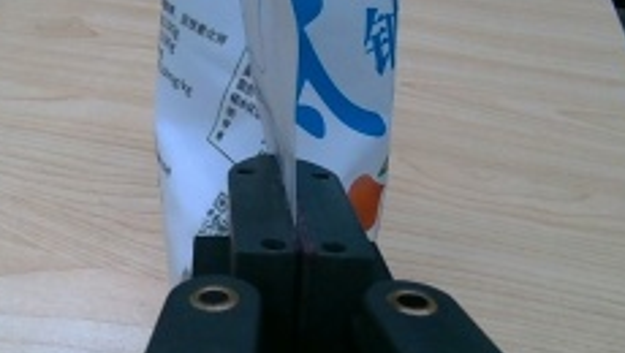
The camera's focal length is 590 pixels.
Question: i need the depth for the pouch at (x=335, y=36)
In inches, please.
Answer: 5 inches.

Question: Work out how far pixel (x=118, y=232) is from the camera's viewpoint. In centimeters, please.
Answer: The camera is 22 centimeters from pixel (x=118, y=232).

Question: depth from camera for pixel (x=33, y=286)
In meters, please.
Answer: Its depth is about 0.19 meters.

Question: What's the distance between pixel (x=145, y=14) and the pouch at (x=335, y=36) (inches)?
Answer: About 10 inches apart.

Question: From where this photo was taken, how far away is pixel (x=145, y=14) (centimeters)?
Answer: About 35 centimeters from the camera.

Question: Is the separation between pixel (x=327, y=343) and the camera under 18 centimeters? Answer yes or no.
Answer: Yes

